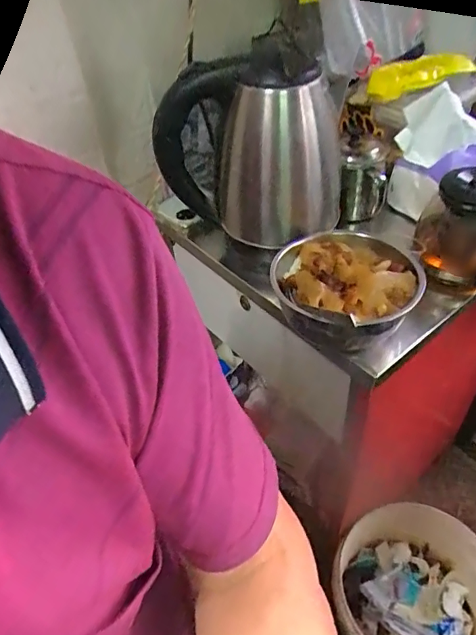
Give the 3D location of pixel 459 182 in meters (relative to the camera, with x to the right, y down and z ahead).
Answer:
(0.253, -0.154, 0.550)

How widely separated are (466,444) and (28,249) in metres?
1.151

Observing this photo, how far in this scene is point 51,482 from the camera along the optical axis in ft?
0.665

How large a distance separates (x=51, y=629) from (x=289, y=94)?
0.539 meters

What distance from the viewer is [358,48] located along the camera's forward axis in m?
0.664

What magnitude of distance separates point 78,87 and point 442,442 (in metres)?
1.064

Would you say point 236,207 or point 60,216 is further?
point 236,207

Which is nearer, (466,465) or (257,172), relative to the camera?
(257,172)

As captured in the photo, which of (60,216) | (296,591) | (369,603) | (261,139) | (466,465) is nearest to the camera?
(60,216)

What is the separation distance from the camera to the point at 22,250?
7.89 inches

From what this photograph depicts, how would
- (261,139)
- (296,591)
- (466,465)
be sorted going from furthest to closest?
(466,465), (261,139), (296,591)

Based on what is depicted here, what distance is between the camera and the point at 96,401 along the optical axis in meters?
0.211

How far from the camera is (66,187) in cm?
22.3

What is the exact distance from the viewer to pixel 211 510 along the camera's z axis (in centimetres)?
27.6

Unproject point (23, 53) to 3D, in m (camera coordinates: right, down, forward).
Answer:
(-0.255, -0.314, 0.573)

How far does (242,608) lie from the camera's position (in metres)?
0.299

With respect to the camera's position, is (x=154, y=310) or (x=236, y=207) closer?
(x=154, y=310)

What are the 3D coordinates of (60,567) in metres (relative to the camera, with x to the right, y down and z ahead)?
(-0.079, 0.111, 0.214)

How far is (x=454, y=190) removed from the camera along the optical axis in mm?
556

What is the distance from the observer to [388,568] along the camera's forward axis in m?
0.924

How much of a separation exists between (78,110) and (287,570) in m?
0.587

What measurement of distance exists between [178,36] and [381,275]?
0.430 m
